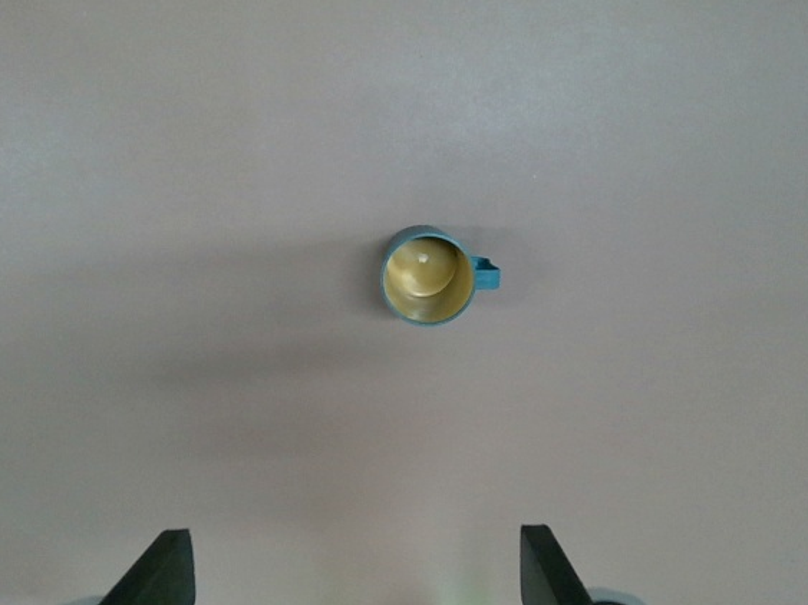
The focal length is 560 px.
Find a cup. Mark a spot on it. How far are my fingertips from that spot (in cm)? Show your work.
Where the fingertips would meet: at (357, 536), depth ≈ 16.4 cm
Cup: at (429, 275), depth ≈ 56.1 cm
Ahead = object depth - fingertip depth = 56.1 - 16.4 = 39.7 cm
Right of the fingertips ≈ 4.7 cm
Down from the fingertips ≈ -11.9 cm
Straight-line distance = √(ahead² + right² + down²) = √(39.7² + 4.7² + (-11.9)²) = 41.7 cm
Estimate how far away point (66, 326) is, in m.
0.595
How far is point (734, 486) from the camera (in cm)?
64.0
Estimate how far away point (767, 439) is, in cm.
62.2
